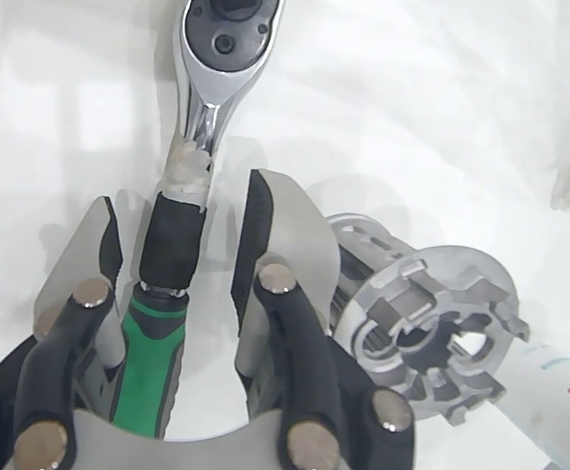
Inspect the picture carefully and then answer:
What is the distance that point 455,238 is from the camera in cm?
18.6

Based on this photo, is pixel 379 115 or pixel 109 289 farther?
pixel 379 115

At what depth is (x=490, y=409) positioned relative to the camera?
0.775 feet

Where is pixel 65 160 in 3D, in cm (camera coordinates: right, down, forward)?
(-8.2, -2.5, 12.2)

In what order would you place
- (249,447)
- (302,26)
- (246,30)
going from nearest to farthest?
(249,447) < (246,30) < (302,26)

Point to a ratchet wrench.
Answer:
(233, 13)

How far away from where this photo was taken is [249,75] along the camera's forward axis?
10.7 cm

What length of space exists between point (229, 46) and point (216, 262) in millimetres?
89

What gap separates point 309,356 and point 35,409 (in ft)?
0.165

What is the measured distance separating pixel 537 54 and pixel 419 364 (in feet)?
0.448

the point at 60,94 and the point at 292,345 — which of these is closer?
the point at 292,345

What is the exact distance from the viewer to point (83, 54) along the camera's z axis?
11.0 cm

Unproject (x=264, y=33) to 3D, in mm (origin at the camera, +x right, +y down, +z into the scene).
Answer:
(-5, -57, 102)

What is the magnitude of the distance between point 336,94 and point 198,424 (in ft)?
0.539

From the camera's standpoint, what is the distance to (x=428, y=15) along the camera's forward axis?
0.144 meters

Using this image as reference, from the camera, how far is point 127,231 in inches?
5.49

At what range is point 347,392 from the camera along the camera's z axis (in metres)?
0.081

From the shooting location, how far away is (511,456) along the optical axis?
0.259m
